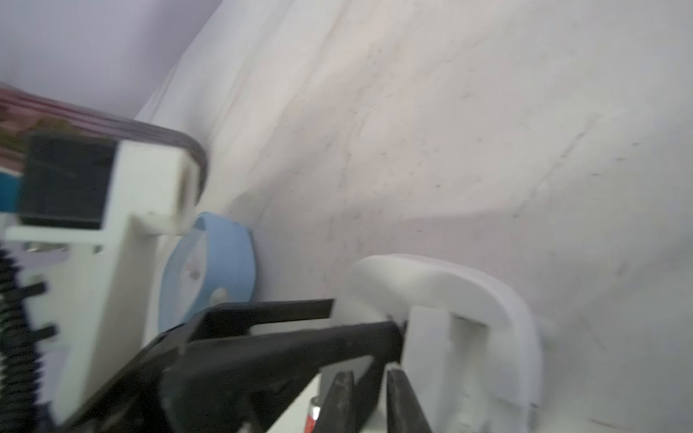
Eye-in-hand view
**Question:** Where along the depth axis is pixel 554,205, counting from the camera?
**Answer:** I'd say 126mm.

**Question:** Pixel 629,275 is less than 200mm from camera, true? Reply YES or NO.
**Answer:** YES

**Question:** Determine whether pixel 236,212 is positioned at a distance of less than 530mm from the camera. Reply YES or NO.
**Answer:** YES

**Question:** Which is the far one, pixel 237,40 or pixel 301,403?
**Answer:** Pixel 237,40 is further.

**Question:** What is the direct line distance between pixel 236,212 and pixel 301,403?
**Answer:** Looks like 179mm.

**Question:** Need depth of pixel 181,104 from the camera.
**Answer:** I'd estimate 486mm.

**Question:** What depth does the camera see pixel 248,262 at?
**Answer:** Estimated at 250mm.

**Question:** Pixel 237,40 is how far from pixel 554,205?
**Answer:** 406mm or so.

